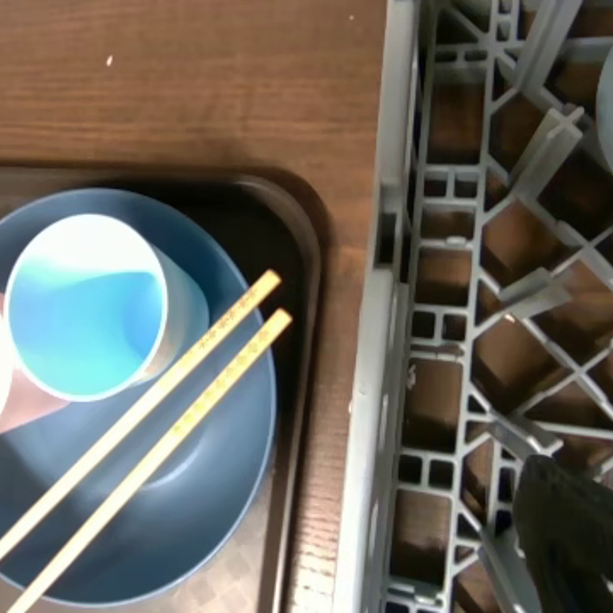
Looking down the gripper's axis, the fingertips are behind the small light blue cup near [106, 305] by 19 centimetres.
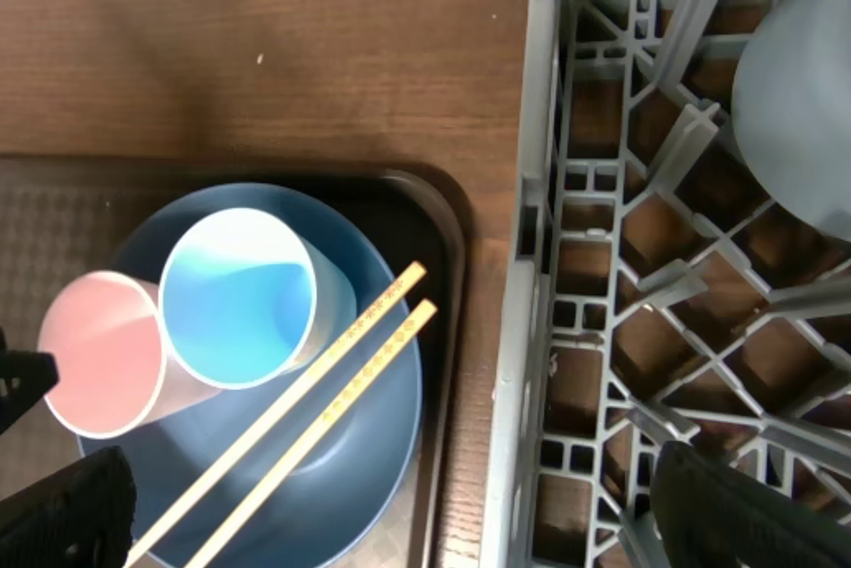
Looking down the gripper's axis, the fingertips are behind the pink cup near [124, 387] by 13 centimetres.
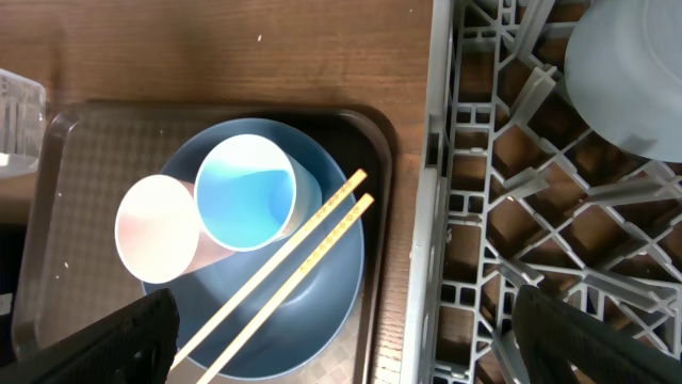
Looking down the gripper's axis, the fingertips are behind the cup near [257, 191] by 19 centimetres.
